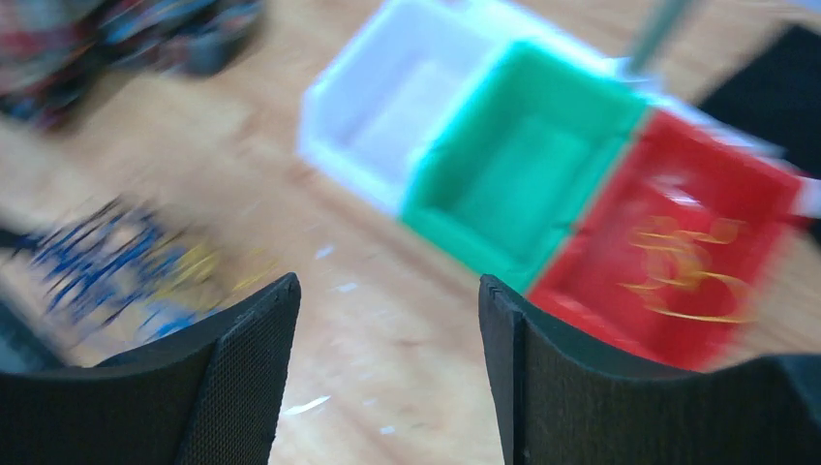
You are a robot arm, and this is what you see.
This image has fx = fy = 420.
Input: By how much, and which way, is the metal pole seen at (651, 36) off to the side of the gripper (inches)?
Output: Should be 7.7 in right.
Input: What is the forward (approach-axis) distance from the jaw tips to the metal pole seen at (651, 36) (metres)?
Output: The metal pole seen at (651, 36) is 0.241 m ahead.
